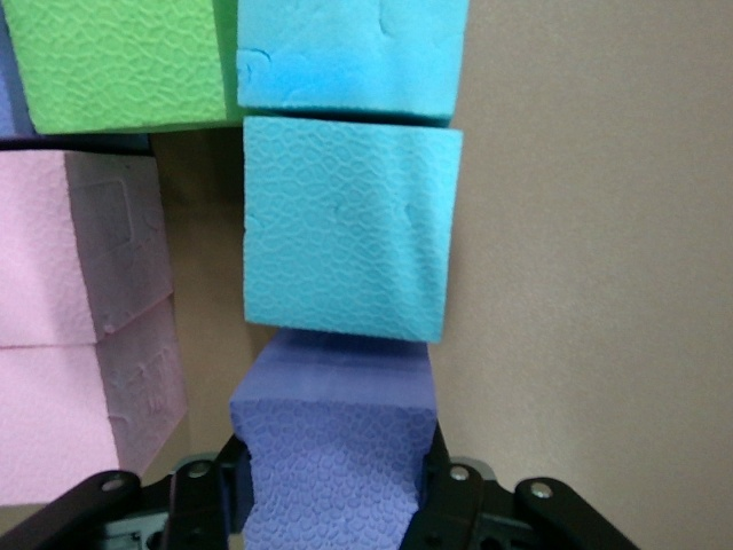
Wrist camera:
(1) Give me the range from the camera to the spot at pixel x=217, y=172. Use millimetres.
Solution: It's about 183mm away.
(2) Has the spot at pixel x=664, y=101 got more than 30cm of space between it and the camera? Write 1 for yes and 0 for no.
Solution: 0
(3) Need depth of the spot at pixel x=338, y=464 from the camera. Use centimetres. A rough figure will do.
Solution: It's roughly 13cm from the lens.
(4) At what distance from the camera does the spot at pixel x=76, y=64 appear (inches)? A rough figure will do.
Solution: Its depth is about 5in.
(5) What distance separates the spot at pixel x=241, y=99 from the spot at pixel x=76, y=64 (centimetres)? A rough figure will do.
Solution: Estimated: 5cm.
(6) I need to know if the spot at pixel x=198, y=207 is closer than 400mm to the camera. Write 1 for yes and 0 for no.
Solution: 1
